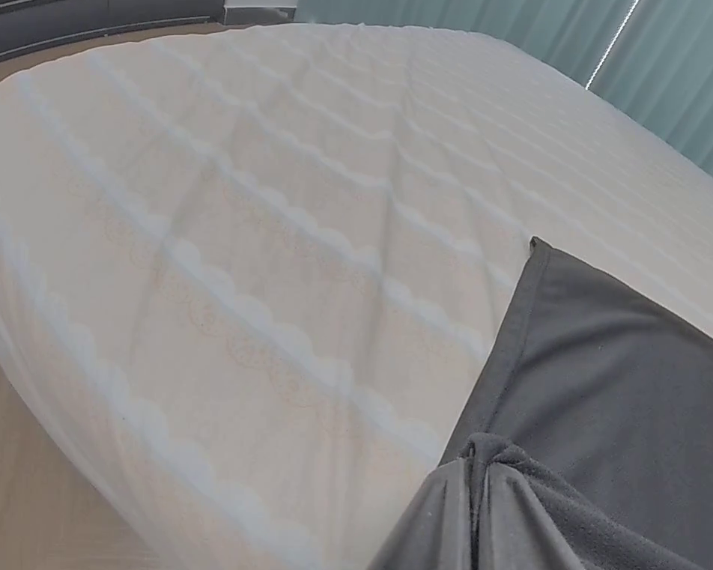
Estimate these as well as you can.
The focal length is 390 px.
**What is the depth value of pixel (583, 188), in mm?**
446 mm

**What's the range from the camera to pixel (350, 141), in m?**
0.360 m

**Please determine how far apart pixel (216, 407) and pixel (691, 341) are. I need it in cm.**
38.9 cm

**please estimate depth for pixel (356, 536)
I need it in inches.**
6.0 in

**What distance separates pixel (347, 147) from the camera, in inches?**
13.8 in

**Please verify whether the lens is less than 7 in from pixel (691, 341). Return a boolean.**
false

